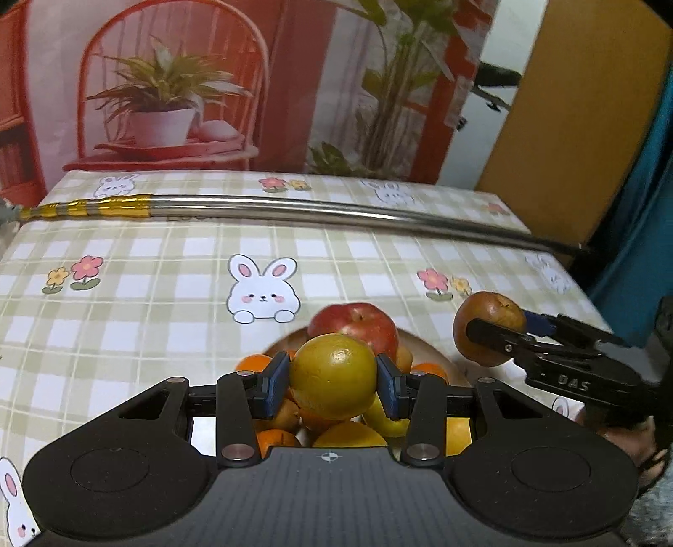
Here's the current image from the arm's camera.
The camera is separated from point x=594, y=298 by 54.5 centimeters.
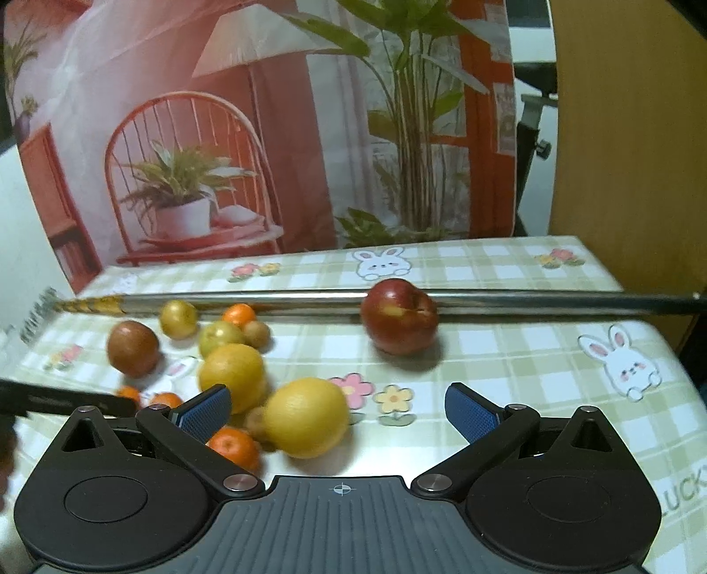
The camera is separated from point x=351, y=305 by 33.4 centimeters.
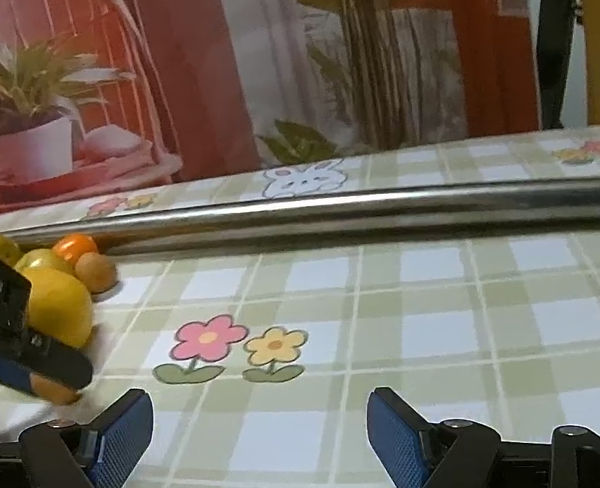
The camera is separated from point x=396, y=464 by 11.0 centimeters.
